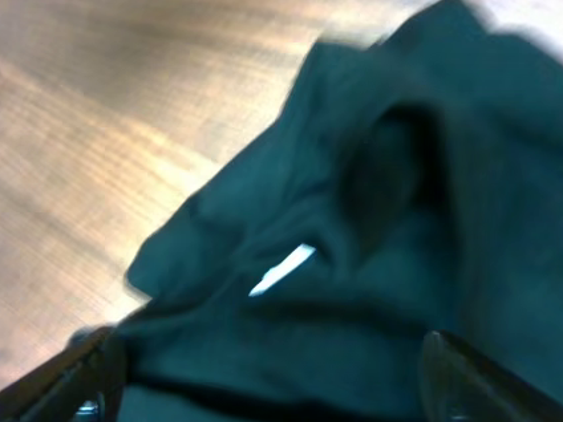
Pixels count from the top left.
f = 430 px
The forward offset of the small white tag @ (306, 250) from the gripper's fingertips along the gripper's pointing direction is 11 centimetres.
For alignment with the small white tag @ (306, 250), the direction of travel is right.
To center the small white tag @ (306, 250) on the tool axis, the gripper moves 2 centimetres right and 4 centimetres down.
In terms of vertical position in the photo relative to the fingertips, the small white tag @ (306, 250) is further up.
